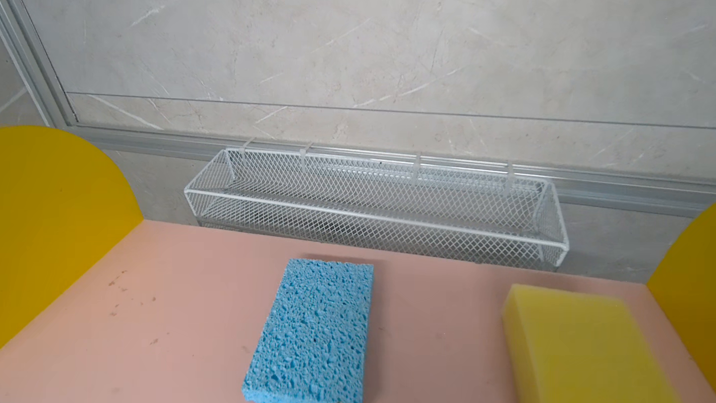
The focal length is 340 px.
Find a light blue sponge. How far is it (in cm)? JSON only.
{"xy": [304, 373], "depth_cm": 21.2}
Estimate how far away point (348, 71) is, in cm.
40.4
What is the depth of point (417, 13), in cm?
35.0
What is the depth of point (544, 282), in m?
0.280
